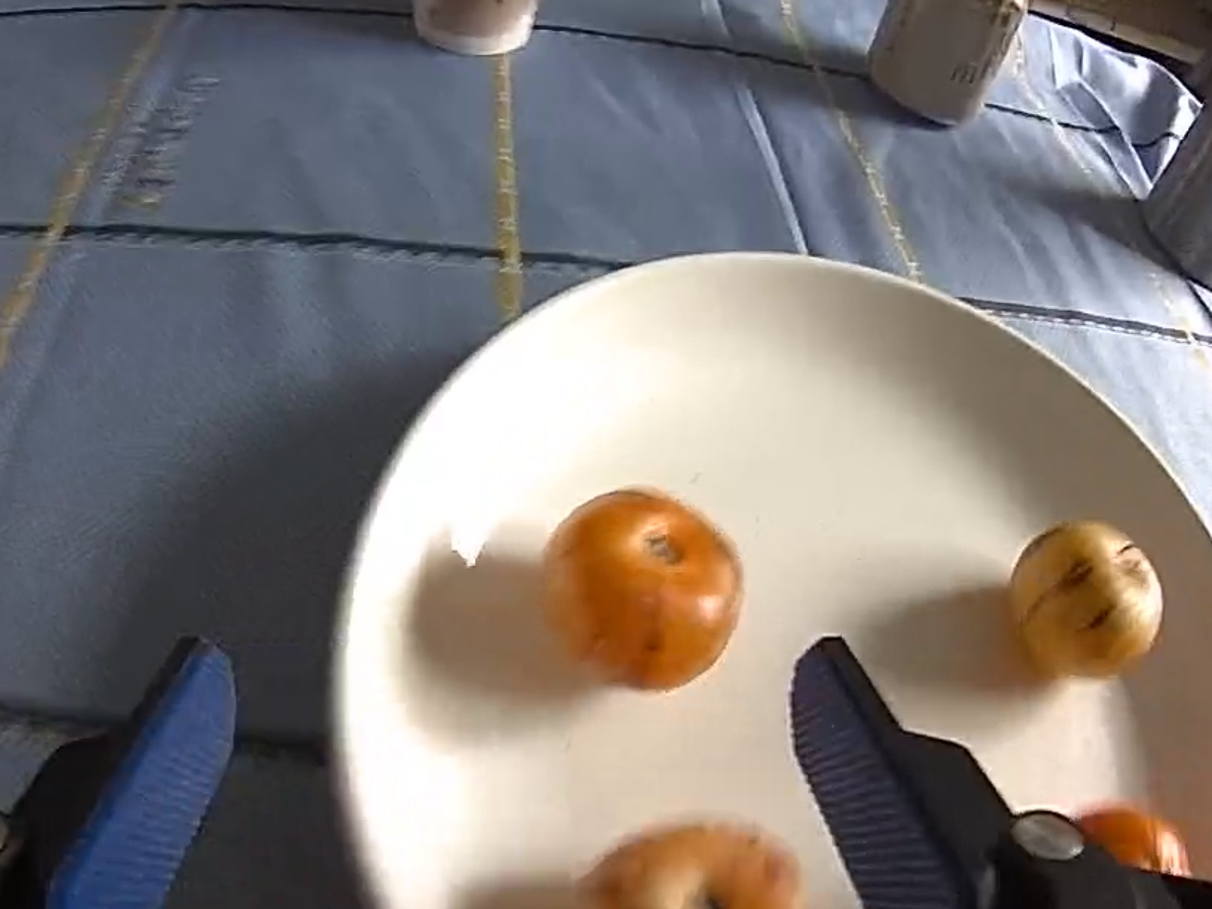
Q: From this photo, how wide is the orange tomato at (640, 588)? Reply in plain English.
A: I'd put it at 42 mm.
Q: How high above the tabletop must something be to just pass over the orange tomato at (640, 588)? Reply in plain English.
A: It reaches 46 mm.
